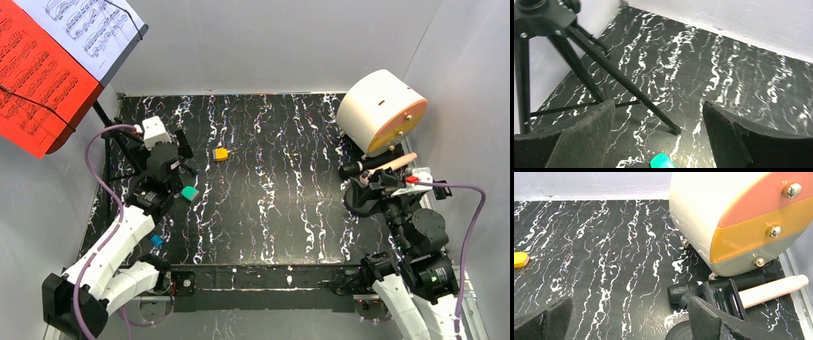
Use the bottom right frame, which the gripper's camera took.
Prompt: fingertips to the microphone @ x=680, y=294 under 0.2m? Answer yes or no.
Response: no

